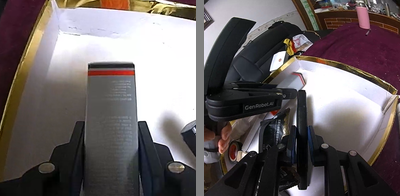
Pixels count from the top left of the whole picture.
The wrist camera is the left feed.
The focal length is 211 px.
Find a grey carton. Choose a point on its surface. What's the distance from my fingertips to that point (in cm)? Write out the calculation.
Where the fingertips would meet: at (111, 127), depth ≈ 13.1 cm
Grey carton: at (111, 144), depth ≈ 10.0 cm
Ahead = object depth - fingertip depth = 10.0 - 13.1 = -3.1 cm
Right of the fingertips ≈ 0.0 cm
Down from the fingertips ≈ 0.0 cm
Total distance = √(ahead² + right² + down²) = √((-3.1)² + 0.0² + 0.0²) = 3.1 cm
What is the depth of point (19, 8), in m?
0.18
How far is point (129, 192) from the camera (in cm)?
8.9
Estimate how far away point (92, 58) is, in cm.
15.4
